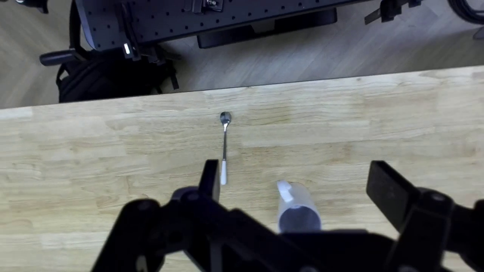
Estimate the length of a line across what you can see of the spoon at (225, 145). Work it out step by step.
True span ≈ 17.4 cm
Endpoints: (225, 111), (225, 184)
Span in pixels = 184 - 111 = 73 px
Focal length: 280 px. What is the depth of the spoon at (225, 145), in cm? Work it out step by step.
Depth = focal length × true span / span in pixels = 280 × 17.4 / 73 = 66.7 cm
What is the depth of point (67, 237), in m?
0.753
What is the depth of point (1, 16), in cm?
133.3
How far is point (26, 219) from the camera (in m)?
0.752
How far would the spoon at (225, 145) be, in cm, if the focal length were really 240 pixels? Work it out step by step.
Depth = focal length × true span / span in pixels = 240 × 17.4 / 73 = 57.2 cm
